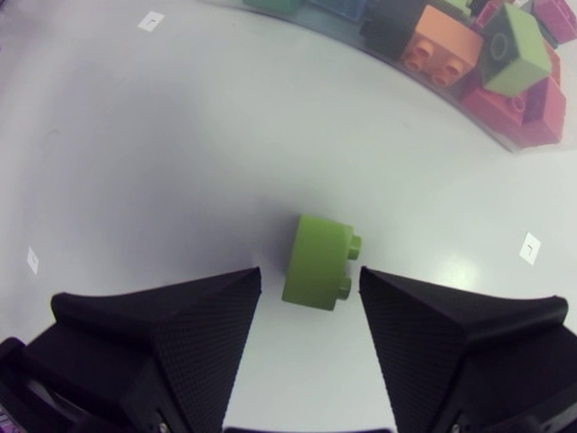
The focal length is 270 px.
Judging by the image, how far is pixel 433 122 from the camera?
0.388 feet

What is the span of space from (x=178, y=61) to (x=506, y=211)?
0.203 meters

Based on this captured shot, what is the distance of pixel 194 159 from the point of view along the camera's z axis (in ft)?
0.422

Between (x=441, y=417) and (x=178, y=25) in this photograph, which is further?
(x=178, y=25)

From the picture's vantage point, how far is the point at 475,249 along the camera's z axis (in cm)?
11.7

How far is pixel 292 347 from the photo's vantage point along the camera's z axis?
0.411 ft

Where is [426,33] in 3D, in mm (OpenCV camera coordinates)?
(51, -70, 77)

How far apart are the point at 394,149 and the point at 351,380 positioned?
0.394 ft

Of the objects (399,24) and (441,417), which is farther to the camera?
(399,24)

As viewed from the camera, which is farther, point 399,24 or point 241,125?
point 241,125

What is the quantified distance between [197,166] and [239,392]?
0.123 m

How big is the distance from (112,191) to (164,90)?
0.064m

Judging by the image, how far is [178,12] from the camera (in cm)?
13.1

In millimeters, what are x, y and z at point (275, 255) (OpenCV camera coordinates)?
(-6, 18, 125)

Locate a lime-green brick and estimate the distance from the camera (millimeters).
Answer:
(319, 261), 94 millimeters

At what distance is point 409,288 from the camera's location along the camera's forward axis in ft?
0.254

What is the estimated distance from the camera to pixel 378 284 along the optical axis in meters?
0.095

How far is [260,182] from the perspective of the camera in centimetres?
12.6
